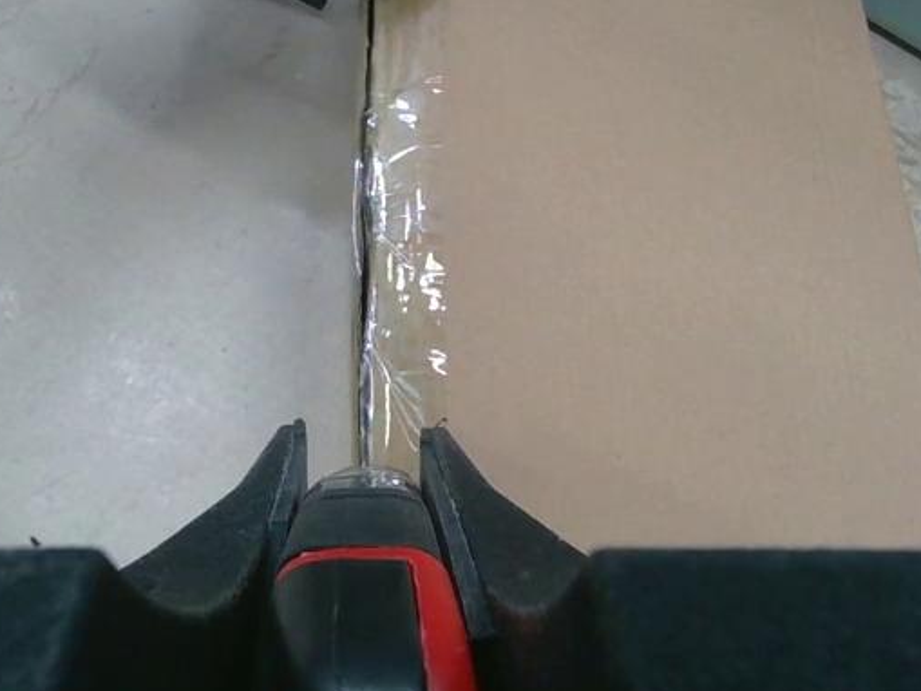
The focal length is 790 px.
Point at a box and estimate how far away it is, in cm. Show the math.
Pixel: (648, 317)
Opposite edges: (362, 212), (907, 215)
Span in pixels = sqrt((907 - 362)^2 + (215 - 212)^2) = 545 px
Real span ≈ 18.1 cm
Depth = focal length * real span / span in pixels = 790 * 18.1 / 545 = 26.2 cm
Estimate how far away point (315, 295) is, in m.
0.301
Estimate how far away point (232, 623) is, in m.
0.068
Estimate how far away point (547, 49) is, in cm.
27.2
